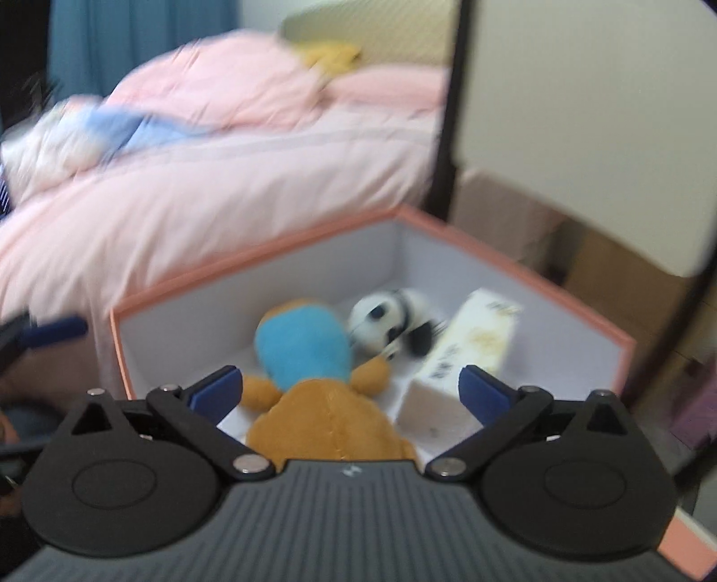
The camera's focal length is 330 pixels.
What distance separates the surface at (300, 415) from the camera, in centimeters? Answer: 20.6 cm.
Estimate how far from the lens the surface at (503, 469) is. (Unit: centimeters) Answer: 5.2 cm.
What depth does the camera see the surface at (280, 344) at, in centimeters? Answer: 27.5 cm.
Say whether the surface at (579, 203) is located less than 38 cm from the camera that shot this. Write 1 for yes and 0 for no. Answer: 1
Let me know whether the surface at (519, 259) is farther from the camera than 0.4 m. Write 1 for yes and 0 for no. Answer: 1
